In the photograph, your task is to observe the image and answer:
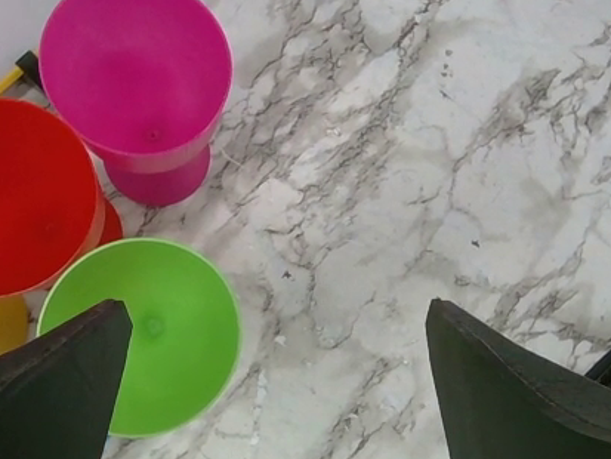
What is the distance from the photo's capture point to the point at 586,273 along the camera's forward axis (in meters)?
0.475

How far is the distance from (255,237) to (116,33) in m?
0.177

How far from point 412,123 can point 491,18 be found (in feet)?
0.396

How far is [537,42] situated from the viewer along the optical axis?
1.617 feet

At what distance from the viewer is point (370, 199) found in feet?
1.460

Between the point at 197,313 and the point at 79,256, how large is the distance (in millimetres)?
63

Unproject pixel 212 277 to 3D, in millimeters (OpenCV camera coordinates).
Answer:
(-42, 22, 259)

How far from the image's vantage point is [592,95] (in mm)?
498

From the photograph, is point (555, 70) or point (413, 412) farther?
point (555, 70)

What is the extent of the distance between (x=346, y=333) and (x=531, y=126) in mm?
232

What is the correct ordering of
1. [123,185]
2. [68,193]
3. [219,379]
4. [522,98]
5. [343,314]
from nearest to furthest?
[219,379] < [68,193] < [123,185] < [343,314] < [522,98]

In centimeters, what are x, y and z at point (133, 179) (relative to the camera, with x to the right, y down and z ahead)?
(-11.8, -3.4, 39.9)

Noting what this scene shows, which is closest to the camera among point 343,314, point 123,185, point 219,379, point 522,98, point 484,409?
point 484,409

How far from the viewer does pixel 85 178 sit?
0.908 ft

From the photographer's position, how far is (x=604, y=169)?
49.1 cm

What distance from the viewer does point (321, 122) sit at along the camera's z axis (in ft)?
1.459

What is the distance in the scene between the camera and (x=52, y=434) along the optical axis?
0.104 meters

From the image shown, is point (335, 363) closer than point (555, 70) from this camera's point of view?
Yes

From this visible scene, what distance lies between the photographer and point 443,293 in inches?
17.60

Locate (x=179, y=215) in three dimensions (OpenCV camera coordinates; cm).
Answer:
(-9.0, -1.0, 41.5)

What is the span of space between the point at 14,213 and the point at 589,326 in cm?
43.0

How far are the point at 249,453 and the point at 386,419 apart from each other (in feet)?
0.340

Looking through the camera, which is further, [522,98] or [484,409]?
[522,98]
